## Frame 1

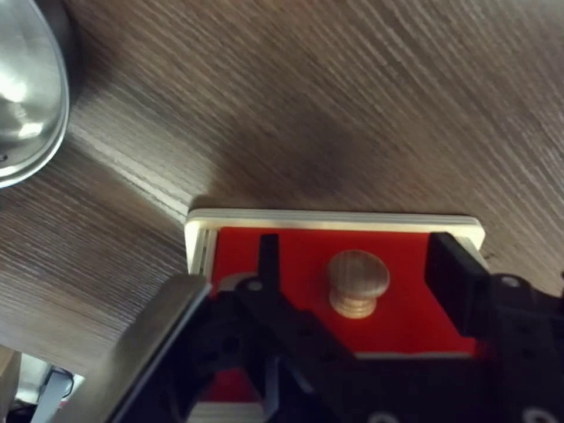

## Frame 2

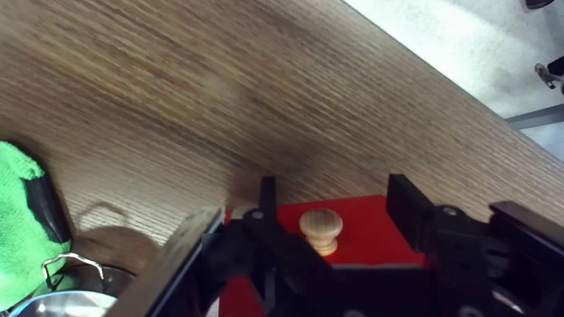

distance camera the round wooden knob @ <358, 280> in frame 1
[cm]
17.7 centimeters
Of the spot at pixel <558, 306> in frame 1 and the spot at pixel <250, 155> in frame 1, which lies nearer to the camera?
The spot at pixel <558, 306> in frame 1
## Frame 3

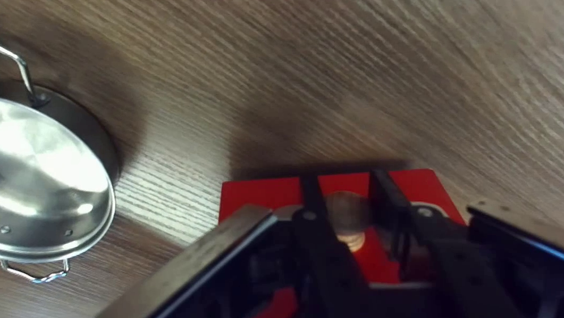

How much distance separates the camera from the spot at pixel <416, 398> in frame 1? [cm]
8.3 centimeters
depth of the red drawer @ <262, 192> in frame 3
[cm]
19.7 centimeters
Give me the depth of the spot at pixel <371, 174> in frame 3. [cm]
16.4 centimeters
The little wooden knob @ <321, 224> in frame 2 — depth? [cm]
16.5 centimeters
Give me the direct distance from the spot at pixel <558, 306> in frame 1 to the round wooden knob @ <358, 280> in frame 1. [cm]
7.3 centimeters
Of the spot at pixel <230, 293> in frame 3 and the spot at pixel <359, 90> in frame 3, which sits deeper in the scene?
The spot at pixel <359, 90> in frame 3
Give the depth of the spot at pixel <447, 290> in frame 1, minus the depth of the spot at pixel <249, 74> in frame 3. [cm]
-4.7 centimeters
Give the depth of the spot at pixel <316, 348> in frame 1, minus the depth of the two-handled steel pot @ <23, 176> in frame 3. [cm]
-13.5 centimeters
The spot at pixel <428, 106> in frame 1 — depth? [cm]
18.5 centimeters
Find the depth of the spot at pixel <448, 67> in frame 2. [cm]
92.6 centimeters
